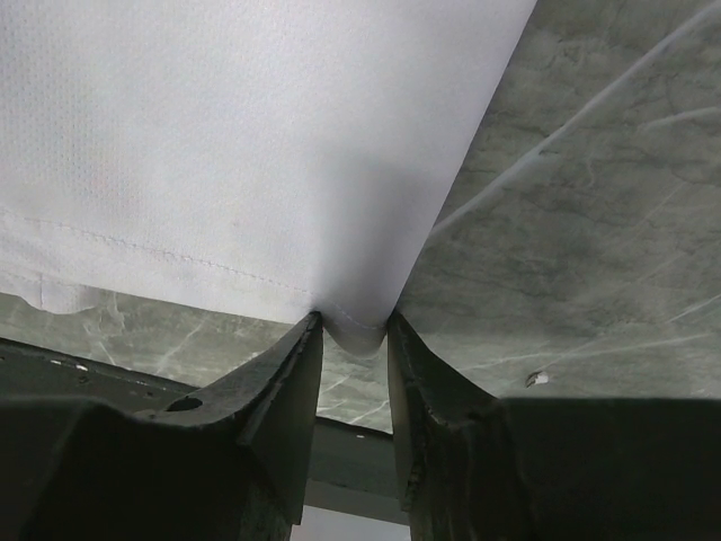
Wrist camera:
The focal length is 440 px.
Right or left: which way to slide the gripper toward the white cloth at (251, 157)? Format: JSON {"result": "left"}
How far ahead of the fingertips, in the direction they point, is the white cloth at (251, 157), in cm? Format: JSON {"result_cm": 0.9}
